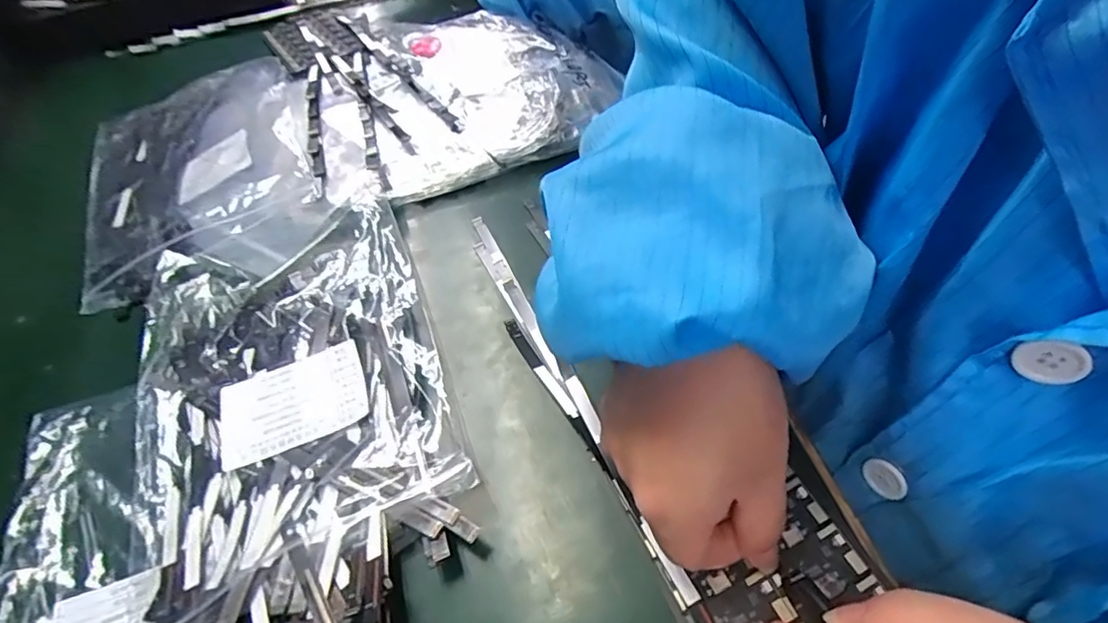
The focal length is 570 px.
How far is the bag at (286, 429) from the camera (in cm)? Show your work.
Edge pixels: (171, 255), (267, 567)
Real size ~ 17.4 cm
Size in the image = sqrt((267 - 171)**2 + (567 - 255)**2) = 326 px
Distance from the camera = focal length * real size / size in the image = 570 * 17.4 / 326 = 30.4 cm
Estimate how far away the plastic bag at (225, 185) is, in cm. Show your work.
Edge pixels: (83, 279), (338, 206)
Real size ~ 19.3 cm
Size in the image = sqrt((338 - 83)**2 + (279 - 206)**2) = 265 px
Distance from the camera = focal length * real size / size in the image = 570 * 19.3 / 265 = 41.5 cm
